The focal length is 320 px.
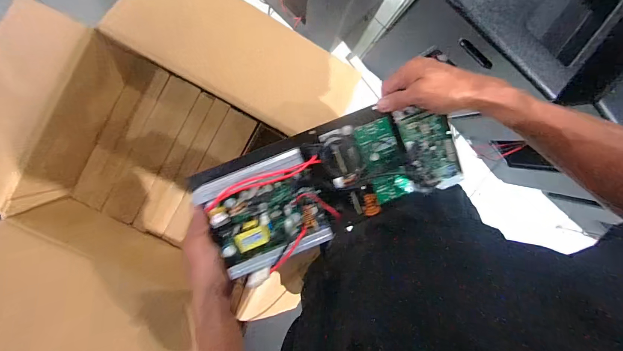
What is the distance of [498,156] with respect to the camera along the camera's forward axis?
1.291 meters

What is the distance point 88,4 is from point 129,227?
43.81 inches

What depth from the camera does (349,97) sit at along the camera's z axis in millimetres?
637

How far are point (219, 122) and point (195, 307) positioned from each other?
478mm

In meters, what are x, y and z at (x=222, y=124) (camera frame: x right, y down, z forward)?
(-0.213, -0.122, 0.768)

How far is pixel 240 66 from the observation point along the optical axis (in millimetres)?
661

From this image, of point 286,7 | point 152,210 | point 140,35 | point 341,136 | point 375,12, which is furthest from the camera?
point 375,12

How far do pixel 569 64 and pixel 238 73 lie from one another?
0.759 m

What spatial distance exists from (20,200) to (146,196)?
0.221 meters

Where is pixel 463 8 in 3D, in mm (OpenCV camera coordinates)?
(343, -375, 692)

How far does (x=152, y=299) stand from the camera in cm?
58.8

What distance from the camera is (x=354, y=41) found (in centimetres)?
130.6

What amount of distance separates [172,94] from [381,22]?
0.948 metres

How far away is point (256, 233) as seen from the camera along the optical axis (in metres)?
0.394

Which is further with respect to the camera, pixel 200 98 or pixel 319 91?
pixel 200 98

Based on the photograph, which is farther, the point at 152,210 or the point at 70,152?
the point at 152,210

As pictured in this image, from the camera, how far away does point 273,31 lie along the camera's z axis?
25.96 inches

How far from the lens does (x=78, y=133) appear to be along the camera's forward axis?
2.205 ft

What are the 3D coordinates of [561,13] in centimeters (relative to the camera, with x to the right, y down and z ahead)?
(57.4, -37.3, 69.8)

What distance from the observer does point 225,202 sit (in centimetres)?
38.8

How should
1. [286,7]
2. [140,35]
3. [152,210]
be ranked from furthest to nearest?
[286,7], [152,210], [140,35]

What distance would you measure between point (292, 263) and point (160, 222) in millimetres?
336

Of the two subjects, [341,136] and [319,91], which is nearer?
[341,136]
